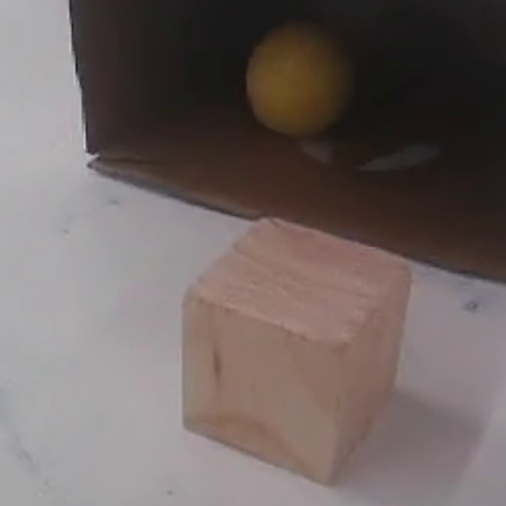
Quick one: depth of the yellow tennis ball?
=> 20.4 inches
Can you estimate how wide the yellow tennis ball actually is?
=> 2.2 inches
Tell me the distance from the viewpoint to the wooden cube.
=> 12.6 inches
Kindly provide the distance between the wooden cube seen at [294, 321] and the yellow tennis ball seen at [298, 70].
=> 9.4 inches
